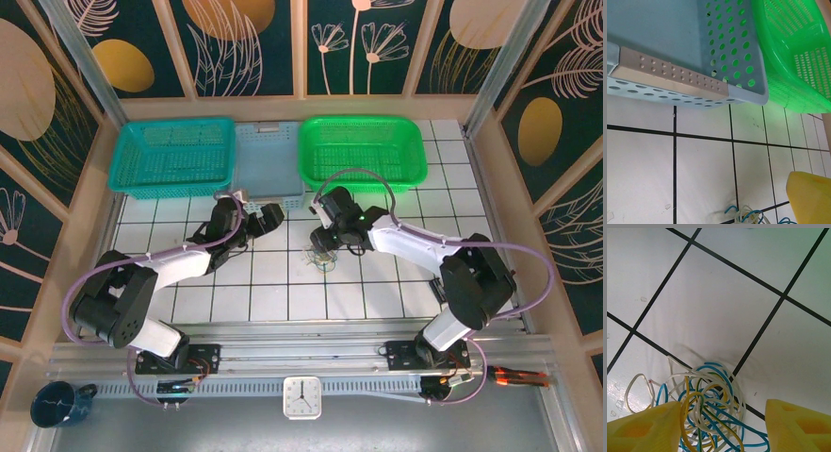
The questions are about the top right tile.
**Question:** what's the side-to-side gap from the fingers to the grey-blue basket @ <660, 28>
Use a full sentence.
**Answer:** I need to move sideways to line up with the grey-blue basket @ <660, 28>, and the move is 0.040 m to the left.

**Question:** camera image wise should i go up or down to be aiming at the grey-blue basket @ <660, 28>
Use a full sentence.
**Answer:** In the wrist camera image, pointing straight at the grey-blue basket @ <660, 28> requires the gripper to move up.

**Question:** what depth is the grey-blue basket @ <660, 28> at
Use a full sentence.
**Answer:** The estimated depth of the grey-blue basket @ <660, 28> from the camera is 0.216 m.

